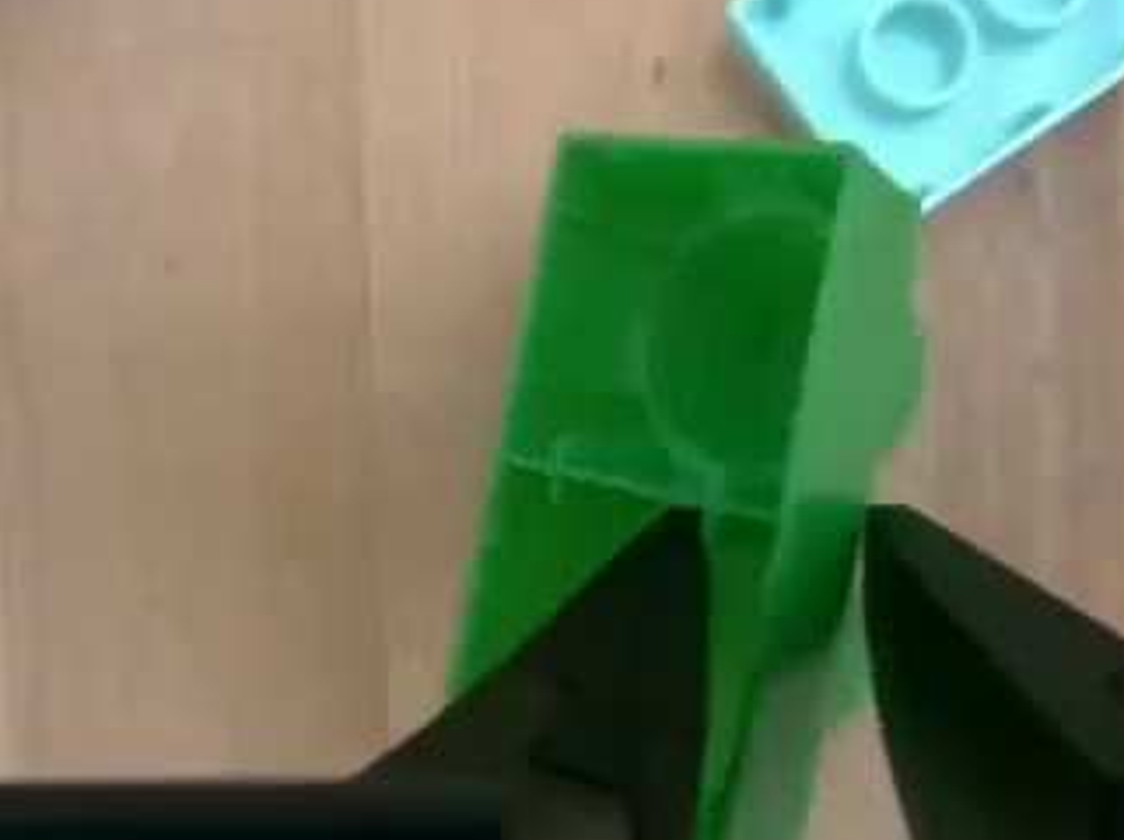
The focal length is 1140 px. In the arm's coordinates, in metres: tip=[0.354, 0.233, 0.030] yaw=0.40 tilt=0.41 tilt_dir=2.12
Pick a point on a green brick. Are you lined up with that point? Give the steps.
Green brick: at (719, 344)
Going straight down, the gripper lands at: (780, 550)
Gap right in the picture ≈ -0.006 m
Gap up in the picture ≈ 0.020 m
Picture right, in the arm's axes = (cos(yaw), sin(yaw)) = (cos(0.40), sin(0.40)) = (0.921, 0.389)
Picture up, in the arm's axes = (-sin(yaw), cos(yaw)) = (-0.389, 0.921)
Move = gap right × picture right + gap up × picture up = -0.006 × (0.921, 0.389) + 0.020 × (-0.389, 0.921) = (-0.013, 0.016) m
New position = tip + move = (0.354, 0.233) + (-0.013, 0.016) = (0.341, 0.249) m
Distance to move = √((-0.013)² + 0.016²) = 0.021 m
Lined up (within 0.02 m)? 0.021 ≥ 0.02, so no
